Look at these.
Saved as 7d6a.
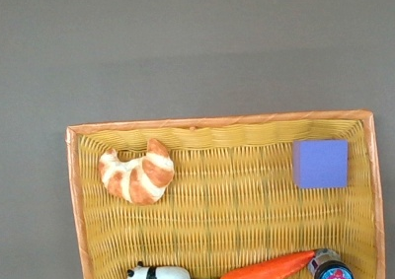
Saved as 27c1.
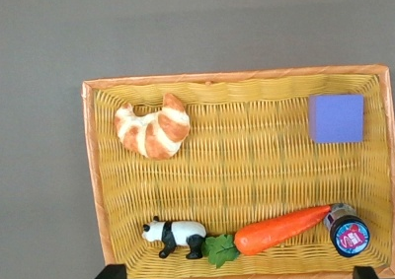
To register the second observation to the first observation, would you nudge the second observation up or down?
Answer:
down
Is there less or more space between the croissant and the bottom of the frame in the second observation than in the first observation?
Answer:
more
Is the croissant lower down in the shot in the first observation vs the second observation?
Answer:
yes
